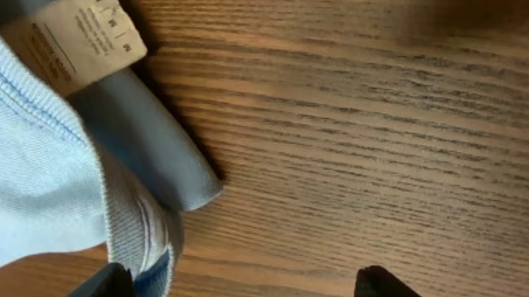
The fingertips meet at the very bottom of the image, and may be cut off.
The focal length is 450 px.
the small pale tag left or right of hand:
Left.
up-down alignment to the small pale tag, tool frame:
Up 3.7 cm.
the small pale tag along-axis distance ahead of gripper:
6.3 cm.
